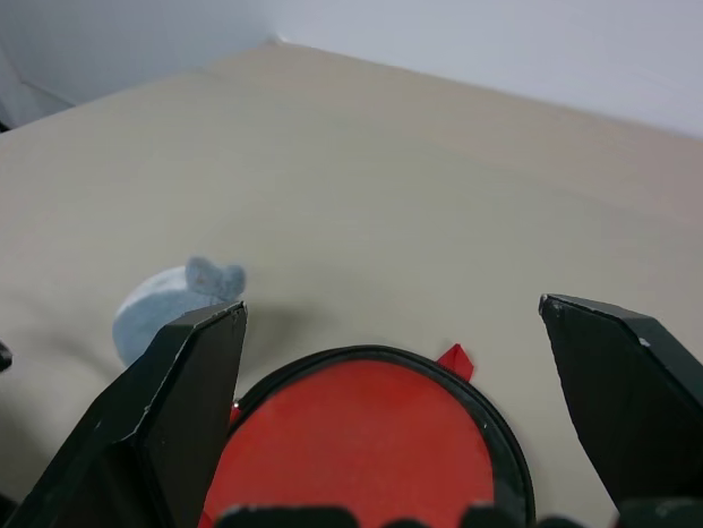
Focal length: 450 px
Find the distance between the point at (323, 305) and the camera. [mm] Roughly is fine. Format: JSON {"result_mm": 334}
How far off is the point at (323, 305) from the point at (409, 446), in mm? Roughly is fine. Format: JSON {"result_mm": 126}
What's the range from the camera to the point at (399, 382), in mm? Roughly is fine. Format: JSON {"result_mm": 270}
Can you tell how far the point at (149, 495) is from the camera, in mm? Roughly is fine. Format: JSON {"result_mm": 59}
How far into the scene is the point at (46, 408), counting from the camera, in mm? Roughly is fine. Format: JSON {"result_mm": 282}
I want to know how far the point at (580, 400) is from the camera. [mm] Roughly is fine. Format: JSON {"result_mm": 85}
